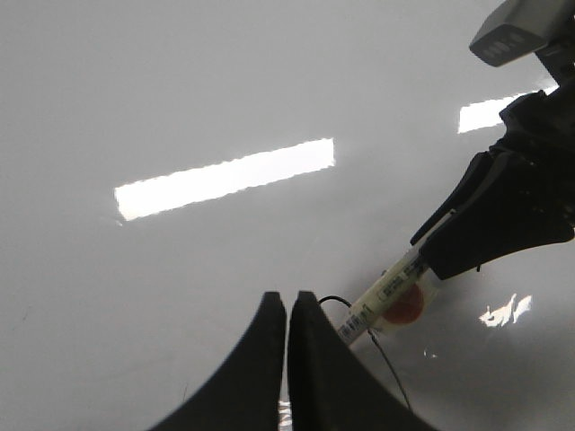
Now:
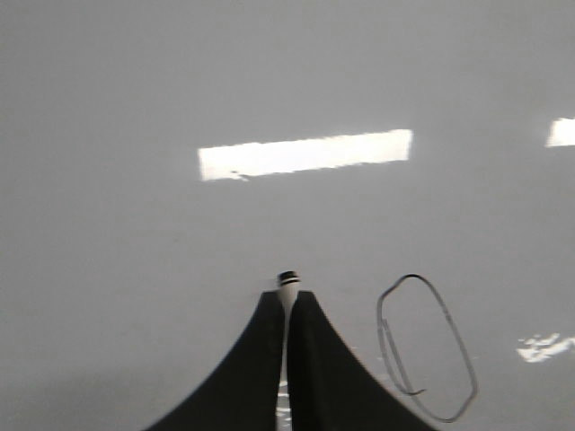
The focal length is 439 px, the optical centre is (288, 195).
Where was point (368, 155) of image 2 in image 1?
[263, 170]
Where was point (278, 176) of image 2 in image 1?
[158, 210]
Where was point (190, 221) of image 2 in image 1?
[46, 286]
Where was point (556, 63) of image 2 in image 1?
[443, 47]
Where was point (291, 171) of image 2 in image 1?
[174, 202]
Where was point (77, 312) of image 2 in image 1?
out of view
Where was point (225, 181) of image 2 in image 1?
[89, 228]
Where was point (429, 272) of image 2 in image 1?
[349, 291]
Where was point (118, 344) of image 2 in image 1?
out of view
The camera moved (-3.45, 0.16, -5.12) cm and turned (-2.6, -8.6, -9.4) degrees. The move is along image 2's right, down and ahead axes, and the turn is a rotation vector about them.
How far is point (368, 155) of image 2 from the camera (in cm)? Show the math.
In image 1: (263, 170)
Lens distortion: small
With the camera's turn undone = (263, 170) rotated by (2.6, 8.6, 9.4) degrees = (335, 152)
Disparity in x = 335 - 368 = -33 px
Pixels from centre = 335 - 288 = 47 px
Depth = (focal length × move right - pixels from centre × move ahead) / disparity = (439 × (-3.45) - 47 × (-5.12)) / (-33) = (-1514.55 - (-240.64)) / (-33) = -1273.91 / (-33) = 38.6 cm
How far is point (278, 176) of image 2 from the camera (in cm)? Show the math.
In image 1: (158, 210)
Lens distortion: small
With the camera's turn undone = (158, 210) rotated by (2.6, 8.6, 9.4) degrees = (228, 174)
Disparity in x = 228 - 278 = -50 px
Pixels from centre = 228 - 288 = -60 px
Depth = (focal length × move right - pixels from centre × move ahead) / disparity = (439 × (-3.45) - (-60) × (-5.12)) / (-50) = (-1514.55 - 307.2) / (-50) = -1821.75 / (-50) = 36.4 cm
